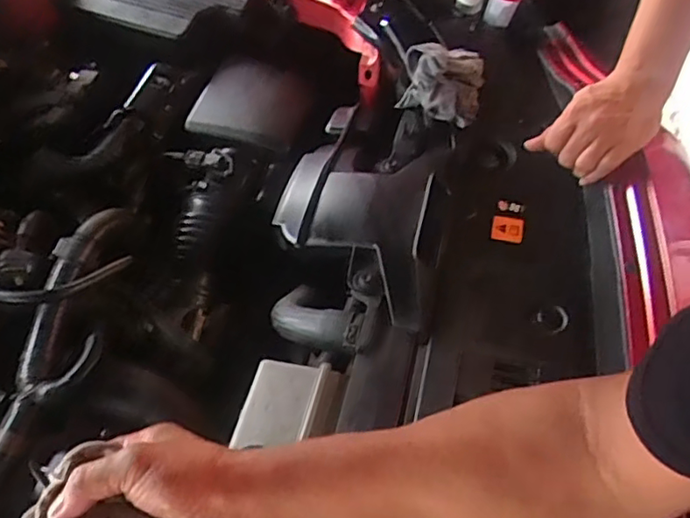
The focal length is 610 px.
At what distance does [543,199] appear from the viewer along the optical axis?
2.198ft

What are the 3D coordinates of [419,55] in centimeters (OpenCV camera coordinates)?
(9.2, -24.9, 74.0)

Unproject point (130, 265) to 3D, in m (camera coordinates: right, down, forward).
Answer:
(-0.233, 0.007, 0.657)

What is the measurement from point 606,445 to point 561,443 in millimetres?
24

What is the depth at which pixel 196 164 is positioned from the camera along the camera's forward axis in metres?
0.77

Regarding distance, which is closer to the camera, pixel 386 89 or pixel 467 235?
pixel 467 235

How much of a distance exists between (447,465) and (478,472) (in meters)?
0.02

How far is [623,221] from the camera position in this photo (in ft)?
2.04

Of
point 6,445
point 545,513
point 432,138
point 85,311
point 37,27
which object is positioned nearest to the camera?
point 545,513

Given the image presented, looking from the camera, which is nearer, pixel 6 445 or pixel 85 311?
pixel 6 445

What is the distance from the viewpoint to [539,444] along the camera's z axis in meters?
0.36

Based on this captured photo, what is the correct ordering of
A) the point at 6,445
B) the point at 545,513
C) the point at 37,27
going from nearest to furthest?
the point at 545,513 → the point at 6,445 → the point at 37,27

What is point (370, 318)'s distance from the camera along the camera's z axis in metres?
0.60

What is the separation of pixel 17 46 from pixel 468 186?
0.66m

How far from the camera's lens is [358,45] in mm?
863

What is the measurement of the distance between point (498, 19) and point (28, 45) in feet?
2.24

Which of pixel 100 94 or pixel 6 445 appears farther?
pixel 100 94

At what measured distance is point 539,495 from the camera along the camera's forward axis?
35.7cm

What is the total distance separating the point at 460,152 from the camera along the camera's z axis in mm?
721

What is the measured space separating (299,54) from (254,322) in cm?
43.2

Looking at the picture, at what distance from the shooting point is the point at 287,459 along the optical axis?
0.37 m

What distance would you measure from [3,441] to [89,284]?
0.540ft

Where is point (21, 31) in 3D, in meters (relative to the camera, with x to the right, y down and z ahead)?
(-0.453, -0.319, 0.847)
